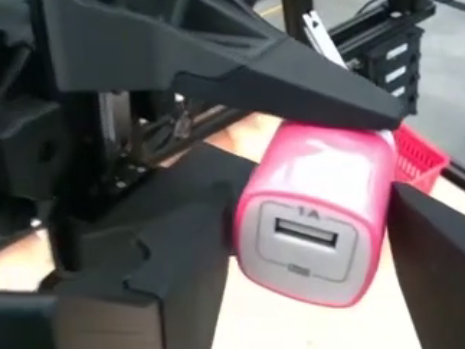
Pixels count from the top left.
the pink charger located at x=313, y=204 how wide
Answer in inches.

1.2 inches

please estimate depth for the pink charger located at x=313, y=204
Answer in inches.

3.7 inches

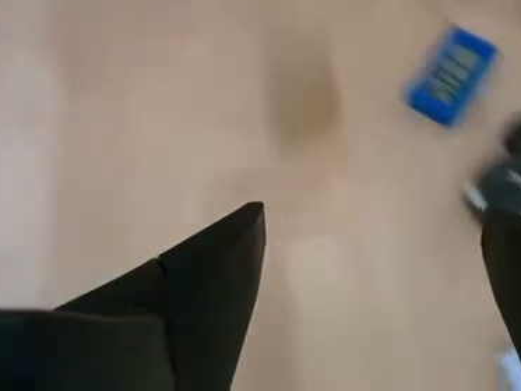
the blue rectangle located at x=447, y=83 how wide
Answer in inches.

1.4 inches

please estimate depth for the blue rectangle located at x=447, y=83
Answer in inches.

11.3 inches

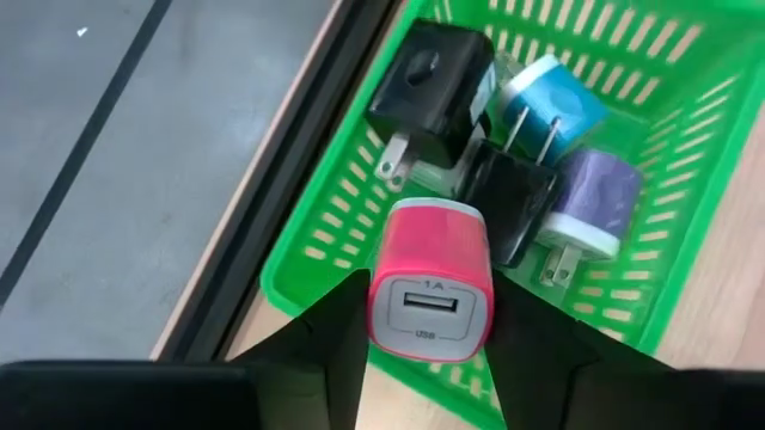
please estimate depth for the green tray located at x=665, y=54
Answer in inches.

5.5 inches

